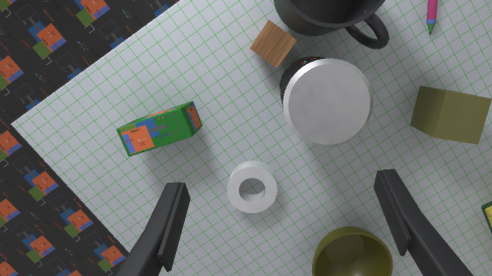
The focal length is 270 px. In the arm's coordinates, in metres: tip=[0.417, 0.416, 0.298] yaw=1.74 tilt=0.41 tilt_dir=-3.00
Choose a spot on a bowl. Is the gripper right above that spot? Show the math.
Bowl: pixel (352, 259)
Where the gripper would land: (275, 104)
Gap right in the image: about 0.091 m
Gap up in the image: about -0.216 m
Image right, in the arm's axes = (cos(yaw), sin(yaw)) = (cos(1.74), sin(1.74)) = (-0.168, 0.986)
Image up, in the arm's axes = (-sin(yaw), cos(yaw)) = (-0.986, -0.168)
Move = gap right * image right + gap up * image up = 0.091 * (-0.168, 0.986) + (-0.216) * (-0.986, -0.168) = (0.198, 0.126) m
Target = tip + move = (0.417, 0.416) + (0.198, 0.126) = (0.615, 0.542) m
Length of the move = sqrt(0.198^2 + 0.126^2) = 0.235 m
Lined up (within 0.02 m)? 0.235 >= 0.02, so no
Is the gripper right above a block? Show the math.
Block: pixel (272, 44)
Where the gripper would land: (275, 104)
Gap right in the image: about 0.001 m
Gap up in the image: about 0.070 m
Image right, in the arm's axes = (cos(yaw), sin(yaw)) = (cos(1.74), sin(1.74)) = (-0.168, 0.986)
Image up, in the arm's axes = (-sin(yaw), cos(yaw)) = (-0.986, -0.168)
Move = gap right * image right + gap up * image up = 0.001 * (-0.168, 0.986) + 0.070 * (-0.986, -0.168) = (-0.069, -0.011) m
Target = tip + move = (0.417, 0.416) + (-0.069, -0.011) = (0.348, 0.405) m
Length of the move = sqrt((-0.069)^2 + (-0.011)^2) = 0.070 m
Lined up (within 0.02 m)? 0.070 >= 0.02, so no
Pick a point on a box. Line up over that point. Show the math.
Box: pixel (160, 129)
Where the gripper would land: (275, 104)
Gap right in the image: about -0.121 m
Gap up in the image: about -0.011 m
Image right, in the arm's axes = (cos(yaw), sin(yaw)) = (cos(1.74), sin(1.74)) = (-0.168, 0.986)
Image up, in the arm's axes = (-sin(yaw), cos(yaw)) = (-0.986, -0.168)
Move = gap right * image right + gap up * image up = -0.121 * (-0.168, 0.986) + (-0.011) * (-0.986, -0.168) = (0.031, -0.117) m
Target = tip + move = (0.417, 0.416) + (0.031, -0.117) = (0.448, 0.299) m
Length of the move = sqrt(0.031^2 + (-0.117)^2) = 0.121 m
Lined up before the move (within 0.02 m)? 0.121 >= 0.02, so no
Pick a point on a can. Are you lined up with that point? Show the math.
Can: pixel (325, 100)
Where the gripper would land: (275, 104)
Gap right in the image: about 0.040 m
Gap up in the image: about 0.021 m
Image right, in the arm's axes = (cos(yaw), sin(yaw)) = (cos(1.74), sin(1.74)) = (-0.168, 0.986)
Image up, in the arm's axes = (-sin(yaw), cos(yaw)) = (-0.986, -0.168)
Move = gap right * image right + gap up * image up = 0.040 * (-0.168, 0.986) + 0.021 * (-0.986, -0.168) = (-0.027, 0.036) m
Target = tip + move = (0.417, 0.416) + (-0.027, 0.036) = (0.390, 0.452) m
Length of the move = sqrt((-0.027)^2 + 0.036^2) = 0.045 m
Lined up (within 0.02 m)? 0.045 >= 0.02, so no
